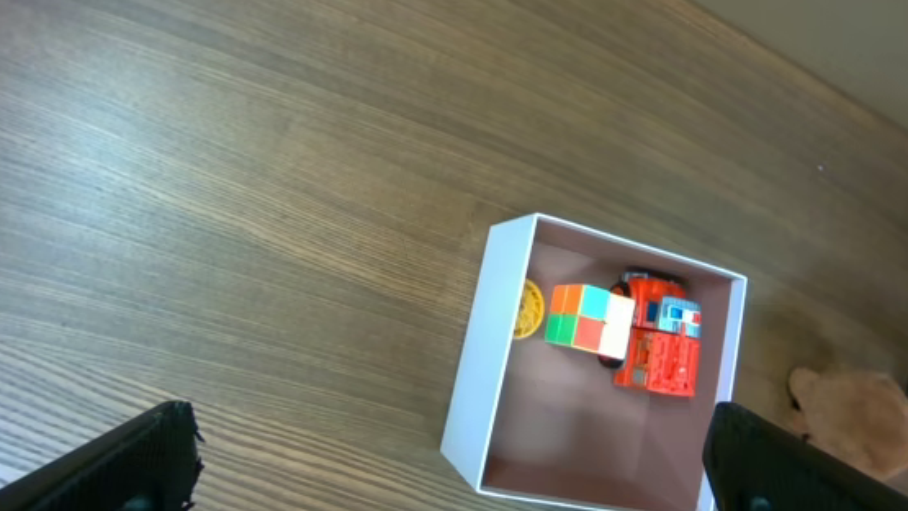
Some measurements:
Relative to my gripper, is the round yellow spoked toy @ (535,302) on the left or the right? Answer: right
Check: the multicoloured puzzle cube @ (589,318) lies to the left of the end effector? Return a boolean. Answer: false
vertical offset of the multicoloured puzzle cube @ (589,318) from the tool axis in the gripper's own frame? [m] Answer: 0.166 m down
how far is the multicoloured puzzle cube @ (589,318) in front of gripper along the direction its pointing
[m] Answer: 0.278 m
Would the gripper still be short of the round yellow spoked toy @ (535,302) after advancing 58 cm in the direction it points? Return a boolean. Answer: false
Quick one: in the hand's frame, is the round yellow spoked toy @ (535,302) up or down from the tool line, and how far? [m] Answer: 0.175 m down
